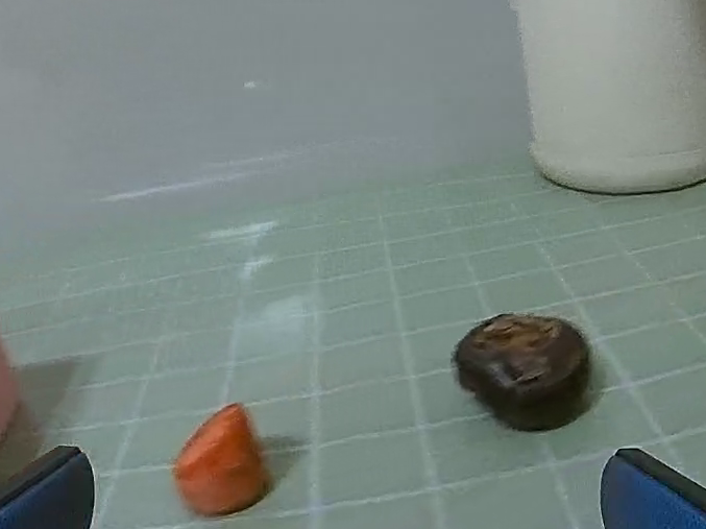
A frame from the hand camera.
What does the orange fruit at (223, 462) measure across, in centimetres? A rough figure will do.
It measures about 3 cm.
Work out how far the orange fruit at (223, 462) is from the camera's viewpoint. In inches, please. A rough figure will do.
Somewhere near 9 in.
